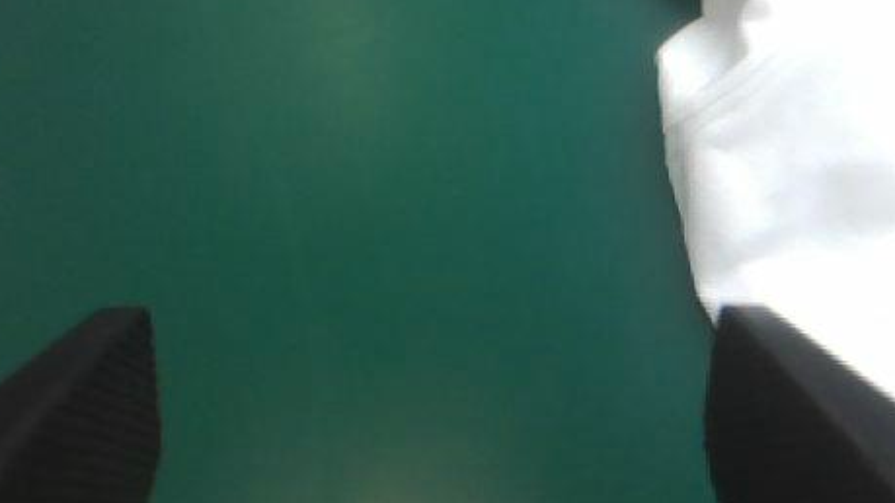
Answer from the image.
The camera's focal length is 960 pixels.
The white T-shirt seen at 862,78 is located 28 cm from the end effector's fingertips.
